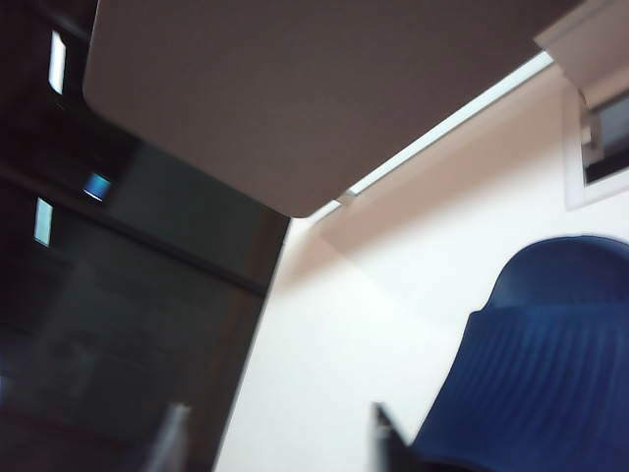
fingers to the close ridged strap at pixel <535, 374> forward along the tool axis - 63 millimeters.
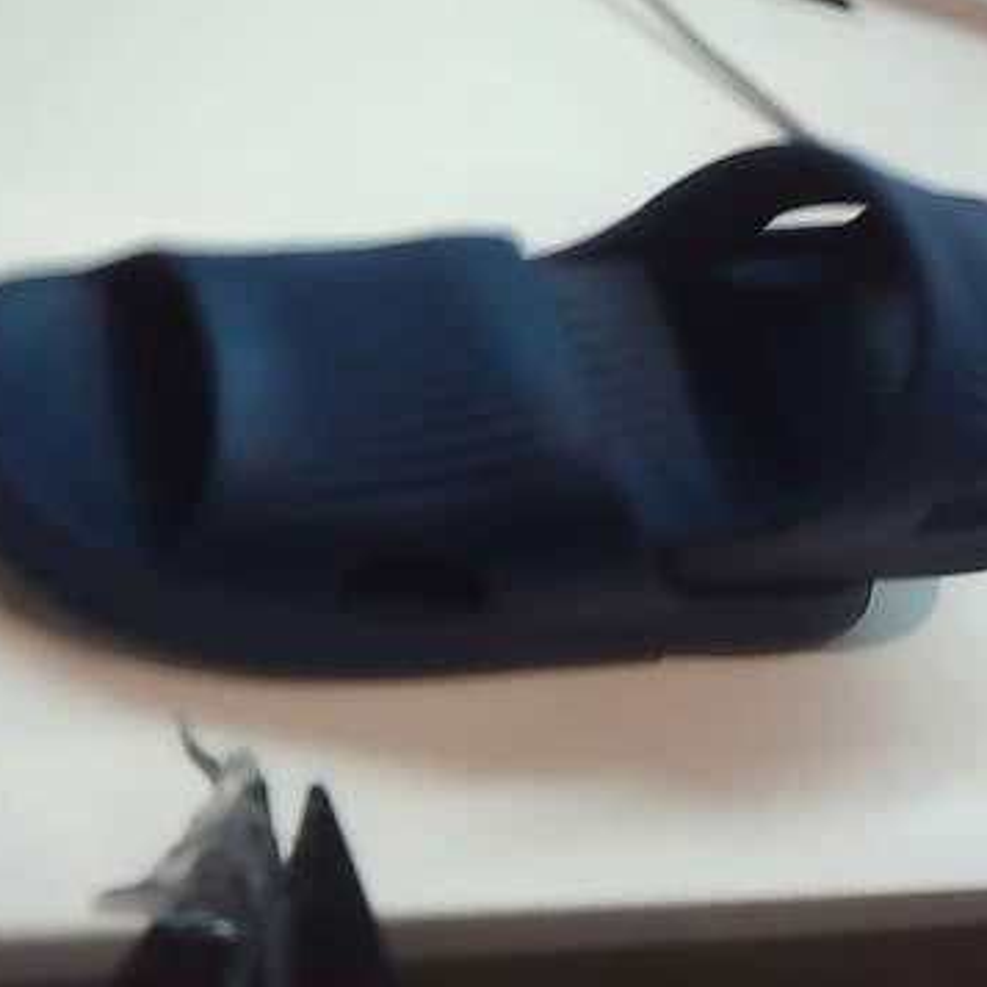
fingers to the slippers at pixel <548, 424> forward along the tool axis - 178 millimeters.
